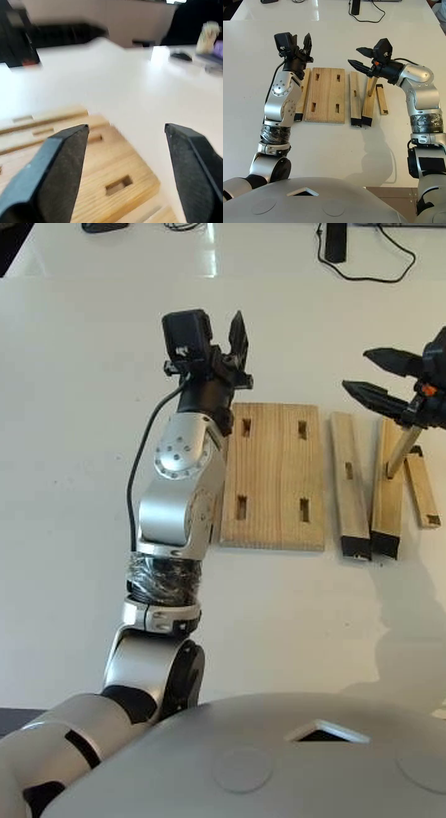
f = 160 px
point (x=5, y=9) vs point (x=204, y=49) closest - point (x=5, y=9)
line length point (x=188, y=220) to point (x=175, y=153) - 0.03 meters
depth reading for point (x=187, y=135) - 0.07 meters
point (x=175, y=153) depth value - 0.08 meters
